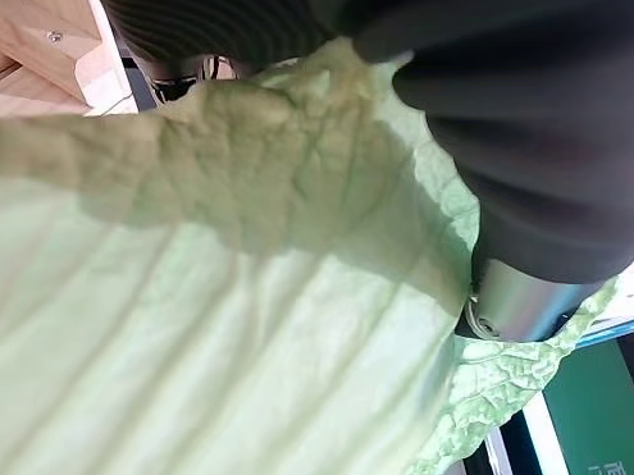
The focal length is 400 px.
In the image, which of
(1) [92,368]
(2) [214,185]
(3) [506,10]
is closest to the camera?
(3) [506,10]

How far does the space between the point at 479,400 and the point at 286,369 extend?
0.066 m

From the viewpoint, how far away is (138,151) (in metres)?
0.088

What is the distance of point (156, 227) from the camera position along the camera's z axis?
0.082m

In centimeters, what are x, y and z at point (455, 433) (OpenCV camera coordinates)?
(4.1, 5.8, 11.7)

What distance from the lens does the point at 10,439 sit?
0.063 metres

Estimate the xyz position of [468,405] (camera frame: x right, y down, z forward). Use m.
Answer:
(0.044, 0.049, 0.116)

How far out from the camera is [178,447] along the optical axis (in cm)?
7.4

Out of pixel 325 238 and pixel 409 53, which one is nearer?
pixel 409 53

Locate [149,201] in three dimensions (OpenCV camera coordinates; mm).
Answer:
(-35, -7, 84)

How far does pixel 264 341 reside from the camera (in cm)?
8.6

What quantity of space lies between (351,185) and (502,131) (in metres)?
0.053

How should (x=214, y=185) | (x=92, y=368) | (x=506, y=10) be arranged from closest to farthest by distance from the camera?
(x=506, y=10) < (x=92, y=368) < (x=214, y=185)

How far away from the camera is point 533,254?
0.073 m

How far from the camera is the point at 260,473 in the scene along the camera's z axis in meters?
0.080

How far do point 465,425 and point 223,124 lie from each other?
0.359 ft

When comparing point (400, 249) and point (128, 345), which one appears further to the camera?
point (400, 249)

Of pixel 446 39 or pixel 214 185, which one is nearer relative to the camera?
pixel 446 39

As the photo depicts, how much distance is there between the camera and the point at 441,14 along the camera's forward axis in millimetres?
46

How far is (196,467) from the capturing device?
75mm

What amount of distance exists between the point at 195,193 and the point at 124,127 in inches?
0.87

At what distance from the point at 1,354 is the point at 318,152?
3.00 inches

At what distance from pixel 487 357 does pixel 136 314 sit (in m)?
0.092
